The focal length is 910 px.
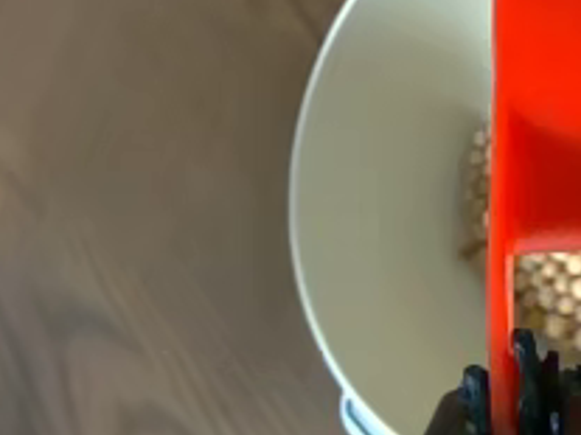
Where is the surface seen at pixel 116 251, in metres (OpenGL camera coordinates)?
(-0.091, -0.017, -0.537)

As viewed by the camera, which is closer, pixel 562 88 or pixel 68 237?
pixel 562 88

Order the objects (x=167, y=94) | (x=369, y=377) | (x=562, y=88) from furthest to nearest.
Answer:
(x=167, y=94) > (x=369, y=377) > (x=562, y=88)

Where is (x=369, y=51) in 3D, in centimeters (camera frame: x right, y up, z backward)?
(2.5, 5.2, -28.5)

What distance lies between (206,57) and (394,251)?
0.25 m

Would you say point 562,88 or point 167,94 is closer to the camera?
point 562,88

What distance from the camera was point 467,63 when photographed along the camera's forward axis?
0.966ft

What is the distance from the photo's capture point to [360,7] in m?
0.28

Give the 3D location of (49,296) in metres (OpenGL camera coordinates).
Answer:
(-0.135, -0.044, -0.579)

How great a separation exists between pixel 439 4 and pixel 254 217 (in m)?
0.20

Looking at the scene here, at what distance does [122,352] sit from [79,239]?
0.08 m

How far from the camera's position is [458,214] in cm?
30.2

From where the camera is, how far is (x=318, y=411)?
407 millimetres

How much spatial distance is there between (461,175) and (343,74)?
5.4 centimetres

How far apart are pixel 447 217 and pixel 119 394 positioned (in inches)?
10.58

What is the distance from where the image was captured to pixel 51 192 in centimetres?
59.6

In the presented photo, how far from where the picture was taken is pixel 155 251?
0.51 meters

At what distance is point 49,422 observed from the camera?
558mm

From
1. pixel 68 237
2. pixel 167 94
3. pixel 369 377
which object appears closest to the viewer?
pixel 369 377

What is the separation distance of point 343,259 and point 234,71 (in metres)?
0.22

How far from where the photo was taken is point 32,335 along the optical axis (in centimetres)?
58.5

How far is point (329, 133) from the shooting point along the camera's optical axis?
11.28 inches
